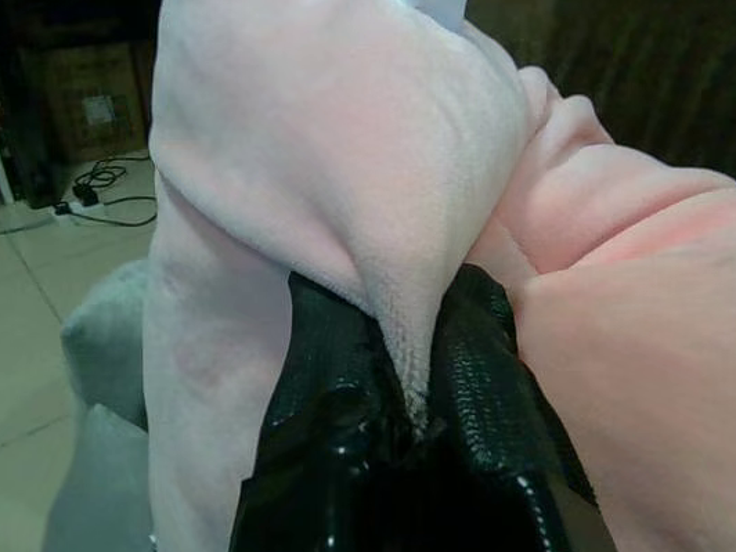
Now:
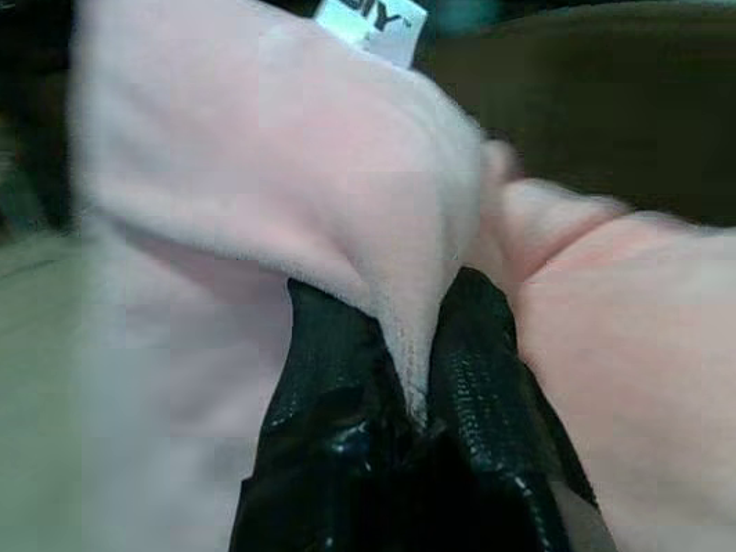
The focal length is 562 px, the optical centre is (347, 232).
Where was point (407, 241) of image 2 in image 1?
moved
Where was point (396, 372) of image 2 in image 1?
on the gripper
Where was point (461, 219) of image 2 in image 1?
moved
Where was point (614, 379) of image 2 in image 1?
moved
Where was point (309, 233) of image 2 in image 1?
moved
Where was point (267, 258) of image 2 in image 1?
moved
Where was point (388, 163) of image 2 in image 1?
moved
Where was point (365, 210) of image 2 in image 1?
moved
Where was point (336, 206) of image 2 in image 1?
moved
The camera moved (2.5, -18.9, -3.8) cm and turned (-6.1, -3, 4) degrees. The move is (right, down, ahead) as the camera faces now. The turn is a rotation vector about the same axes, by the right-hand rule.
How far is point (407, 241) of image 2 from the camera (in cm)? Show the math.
In image 1: it moved, so can't triangulate
Estimated depth: about 7.2 cm
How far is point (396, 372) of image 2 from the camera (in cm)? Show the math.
In image 1: it moves with the camera, so can't triangulate
Estimated depth: about 6.5 cm
